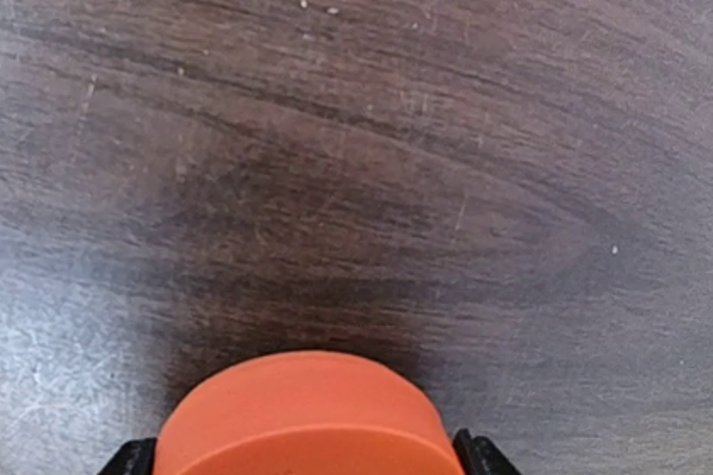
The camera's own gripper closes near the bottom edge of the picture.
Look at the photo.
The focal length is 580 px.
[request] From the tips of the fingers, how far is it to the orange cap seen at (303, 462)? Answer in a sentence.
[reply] Measured from the fingertips, the orange cap seen at (303, 462) is 25 mm away.
